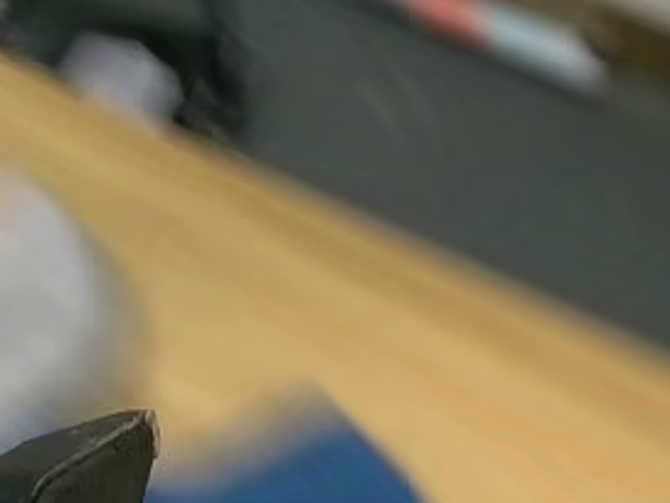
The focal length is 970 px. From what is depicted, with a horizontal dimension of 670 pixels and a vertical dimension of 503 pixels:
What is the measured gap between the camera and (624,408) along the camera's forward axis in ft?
0.69

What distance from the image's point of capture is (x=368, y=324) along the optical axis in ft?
0.75

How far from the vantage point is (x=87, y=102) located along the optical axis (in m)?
0.28

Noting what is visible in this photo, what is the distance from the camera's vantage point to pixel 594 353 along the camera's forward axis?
8.63 inches

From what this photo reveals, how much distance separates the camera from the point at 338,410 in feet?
0.70

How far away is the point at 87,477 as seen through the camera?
0.275ft

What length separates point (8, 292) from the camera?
24.0 centimetres

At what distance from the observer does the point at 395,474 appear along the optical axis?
0.662ft
